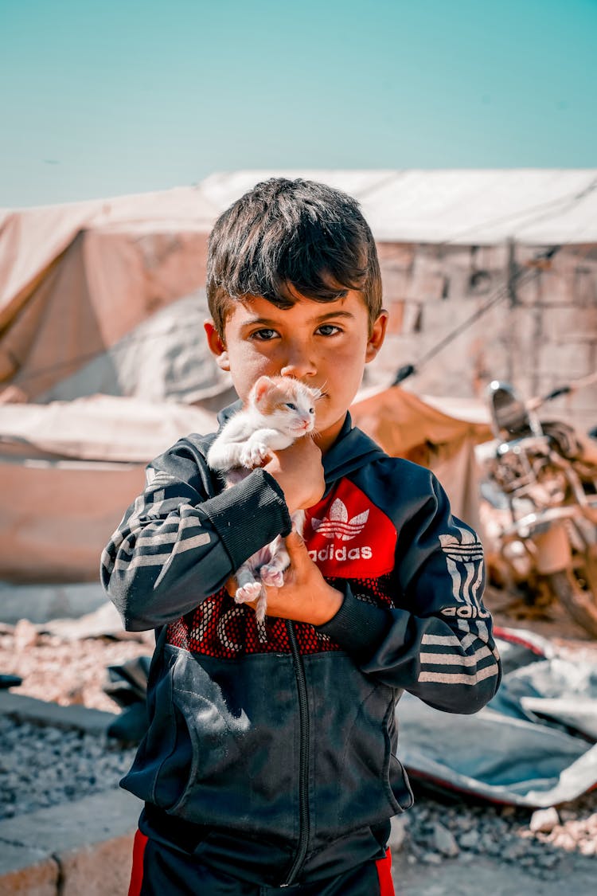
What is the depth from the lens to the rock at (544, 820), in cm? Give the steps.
Edges: (530, 820), (559, 820)
True size across the view ~ 11.4 cm
Size in the image = 559 - 530 = 29 px
Focal length ~ 840 px
Distance = focal length * true size / size in the image = 840 * 11.4 / 29 = 330.2 cm
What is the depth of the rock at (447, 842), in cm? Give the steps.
Edges: (435, 823), (451, 858)
True size across the view ~ 14.3 cm
Size in the image = sqrt((451 - 435)**2 + (858 - 823)**2) = 38 px
Distance = focal length * true size / size in the image = 840 * 14.3 / 38 = 316.1 cm
